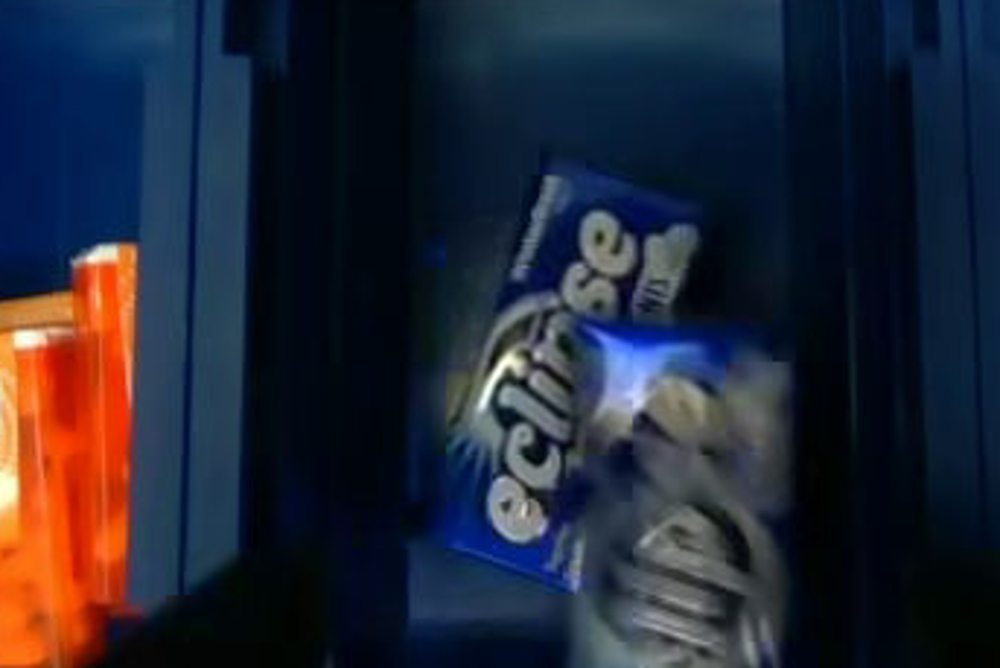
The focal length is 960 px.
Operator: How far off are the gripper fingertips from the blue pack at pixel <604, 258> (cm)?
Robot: 8.6 centimeters from the fingertips.
